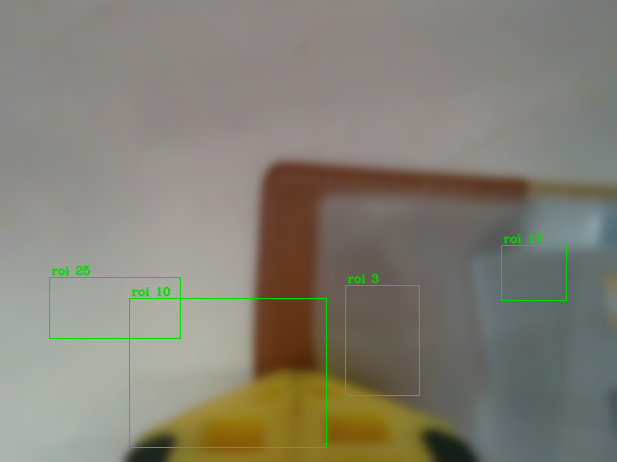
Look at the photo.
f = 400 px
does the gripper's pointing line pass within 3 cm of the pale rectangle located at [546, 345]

No

